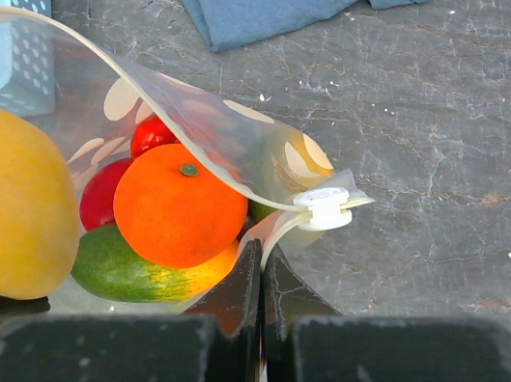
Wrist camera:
A list of the two items meant to run from right to left was accidentally written left to right. Which item heads that mistaken list, the white zipper slider at (327, 206) or the orange fruit at (176, 206)?
the orange fruit
Which would a tape measure from the camera show a smaller reading for, the orange fruit at (176, 206) or the white zipper slider at (327, 206)?
the white zipper slider
In the camera image, which way does the gripper travel when it goes straight from the orange fruit at (176, 206) over to the white zipper slider at (327, 206): right or left?
right
If objects were handed over in order from the top of the image to the bottom, which of the white zipper slider at (327, 206) or the green-yellow fruit at (118, 270) would be handed over last?
the green-yellow fruit
Suppose a fan blew on the green-yellow fruit at (118, 270) from the side that faces the centre of the picture. Which way would it get pushed, left or right?
left
